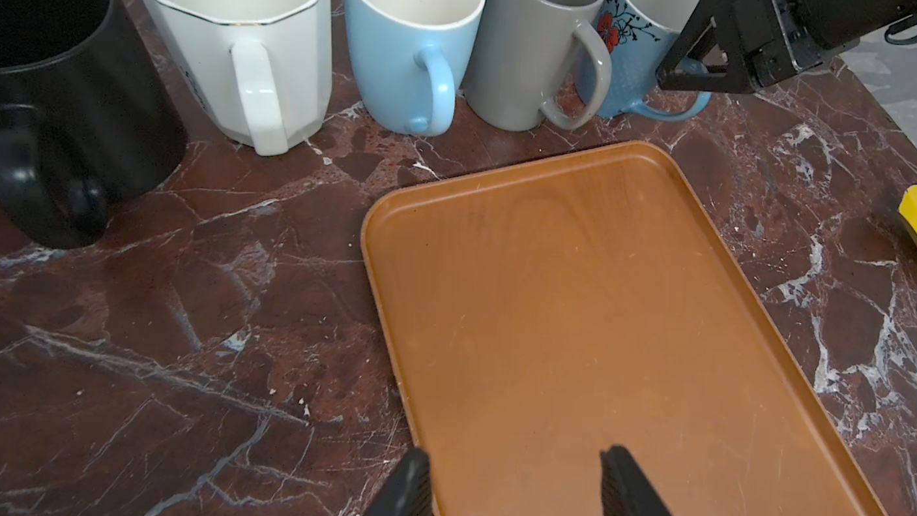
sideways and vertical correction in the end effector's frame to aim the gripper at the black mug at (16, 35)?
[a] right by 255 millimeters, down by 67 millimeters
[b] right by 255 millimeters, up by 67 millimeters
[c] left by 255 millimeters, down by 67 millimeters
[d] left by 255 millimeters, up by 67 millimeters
d
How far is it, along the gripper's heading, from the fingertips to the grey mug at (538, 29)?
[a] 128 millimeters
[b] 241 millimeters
b
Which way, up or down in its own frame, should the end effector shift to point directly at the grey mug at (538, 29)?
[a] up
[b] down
a
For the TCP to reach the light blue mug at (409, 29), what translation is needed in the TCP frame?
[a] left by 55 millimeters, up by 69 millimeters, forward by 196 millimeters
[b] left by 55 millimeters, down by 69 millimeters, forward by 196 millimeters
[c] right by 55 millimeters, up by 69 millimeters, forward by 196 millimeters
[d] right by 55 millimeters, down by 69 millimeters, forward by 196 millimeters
a
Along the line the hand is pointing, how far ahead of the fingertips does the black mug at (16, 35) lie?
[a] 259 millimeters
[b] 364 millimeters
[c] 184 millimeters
c
